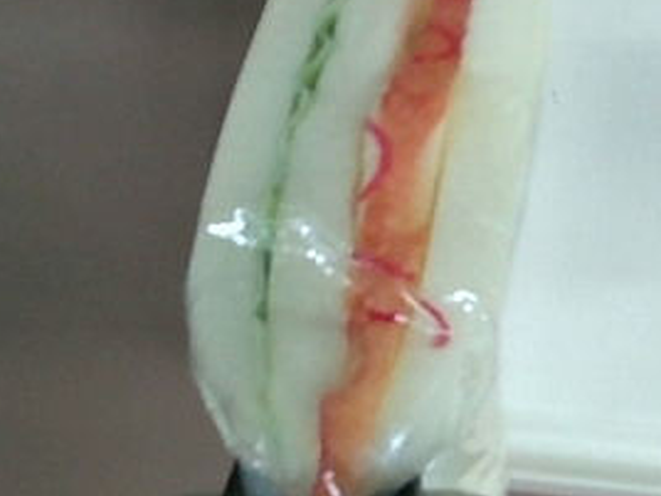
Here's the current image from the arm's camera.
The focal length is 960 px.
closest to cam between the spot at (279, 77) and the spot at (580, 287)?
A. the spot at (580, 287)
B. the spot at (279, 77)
B
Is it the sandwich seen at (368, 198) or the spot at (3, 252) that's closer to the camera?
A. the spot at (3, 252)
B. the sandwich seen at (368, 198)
B
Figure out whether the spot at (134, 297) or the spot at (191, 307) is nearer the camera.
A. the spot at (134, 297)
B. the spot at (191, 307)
B
